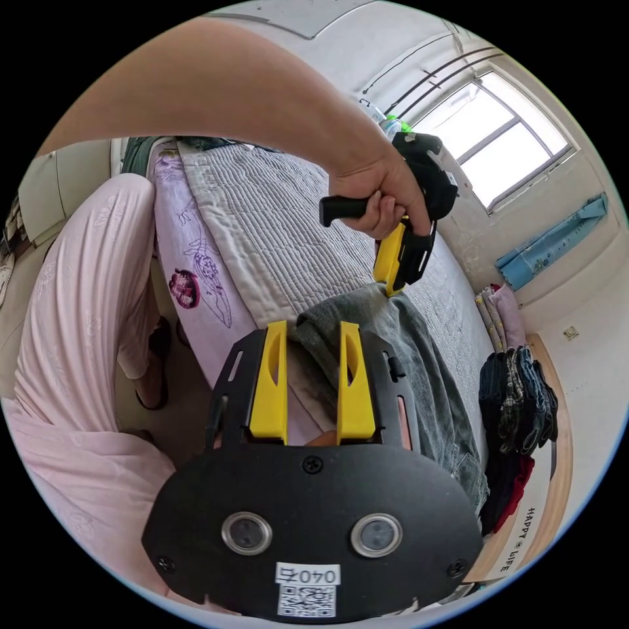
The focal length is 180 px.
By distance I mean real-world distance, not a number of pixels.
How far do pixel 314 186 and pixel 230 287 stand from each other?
36.8cm

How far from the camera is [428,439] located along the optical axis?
20.8 centimetres

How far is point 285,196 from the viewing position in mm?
293

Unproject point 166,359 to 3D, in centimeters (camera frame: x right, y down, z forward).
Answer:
(-52.7, 13.5, 51.8)

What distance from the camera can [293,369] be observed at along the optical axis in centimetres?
19.0

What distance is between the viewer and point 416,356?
25.2 cm

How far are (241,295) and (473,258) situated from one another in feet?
7.669

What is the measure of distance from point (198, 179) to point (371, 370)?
36.9 centimetres

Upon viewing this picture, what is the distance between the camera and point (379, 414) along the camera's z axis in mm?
64

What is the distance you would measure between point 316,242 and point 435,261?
2.718 feet

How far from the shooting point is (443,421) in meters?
0.253

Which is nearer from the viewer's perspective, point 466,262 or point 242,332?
point 242,332

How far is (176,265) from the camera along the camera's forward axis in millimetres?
175

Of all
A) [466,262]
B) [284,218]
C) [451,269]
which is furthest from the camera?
[466,262]

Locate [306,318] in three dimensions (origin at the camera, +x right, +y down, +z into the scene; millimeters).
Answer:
(-9, -2, 183)

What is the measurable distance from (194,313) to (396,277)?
250 mm

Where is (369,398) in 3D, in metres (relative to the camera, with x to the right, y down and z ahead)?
(0.022, 0.032, 0.070)

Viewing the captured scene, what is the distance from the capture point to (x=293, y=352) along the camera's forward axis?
0.636 feet

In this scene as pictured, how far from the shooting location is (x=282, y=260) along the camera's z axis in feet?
0.772

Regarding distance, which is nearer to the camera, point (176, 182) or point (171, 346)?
point (176, 182)

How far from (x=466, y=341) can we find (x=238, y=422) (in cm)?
89.1

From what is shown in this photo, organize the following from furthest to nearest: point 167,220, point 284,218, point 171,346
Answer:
point 171,346 → point 284,218 → point 167,220
